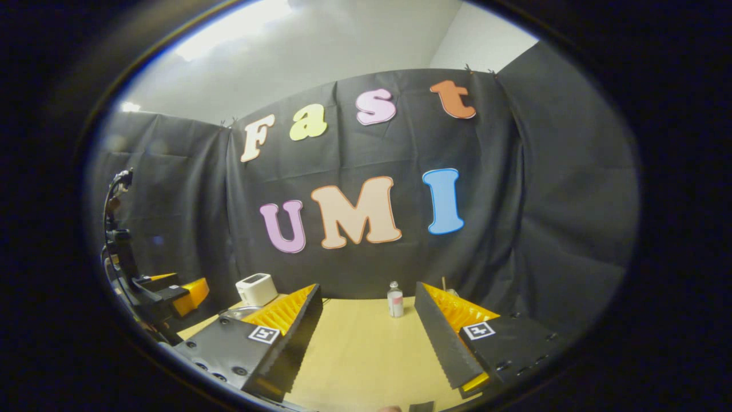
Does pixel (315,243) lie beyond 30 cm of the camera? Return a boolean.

True

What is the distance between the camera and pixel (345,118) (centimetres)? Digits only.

66.1

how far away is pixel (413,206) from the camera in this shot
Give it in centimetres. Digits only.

64.8

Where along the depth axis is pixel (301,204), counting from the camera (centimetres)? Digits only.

73.2

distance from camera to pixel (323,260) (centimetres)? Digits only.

73.8

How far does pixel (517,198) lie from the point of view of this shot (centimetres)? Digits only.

55.1

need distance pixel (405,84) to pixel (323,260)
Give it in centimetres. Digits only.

92.4

